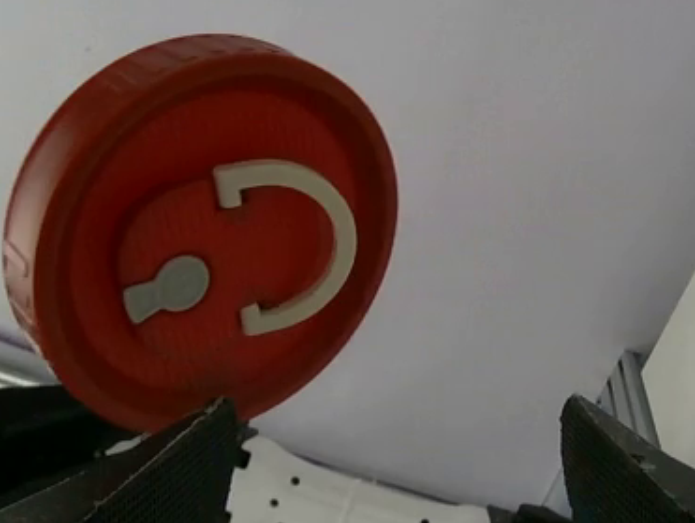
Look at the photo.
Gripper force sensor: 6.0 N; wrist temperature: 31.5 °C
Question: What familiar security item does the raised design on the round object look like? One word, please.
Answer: Padlock

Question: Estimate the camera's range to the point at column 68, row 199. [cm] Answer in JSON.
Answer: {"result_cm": 17.3}

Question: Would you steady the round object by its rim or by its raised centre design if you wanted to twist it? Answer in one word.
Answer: Rim

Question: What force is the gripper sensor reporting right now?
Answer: The gripper force sensor is reporting 6.0 N.

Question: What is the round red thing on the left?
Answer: A red plastic lid or cap

